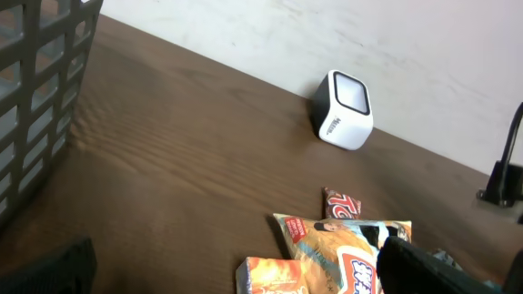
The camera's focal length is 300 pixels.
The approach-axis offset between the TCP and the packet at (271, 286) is 8.5 cm.
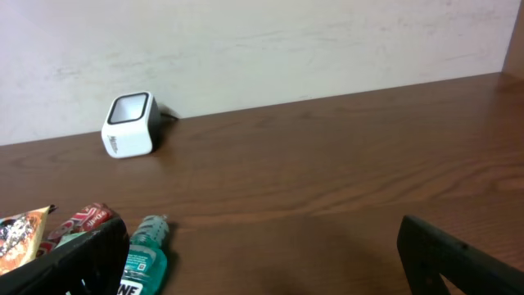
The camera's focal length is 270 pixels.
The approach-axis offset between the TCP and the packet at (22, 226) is 13.3 cm.
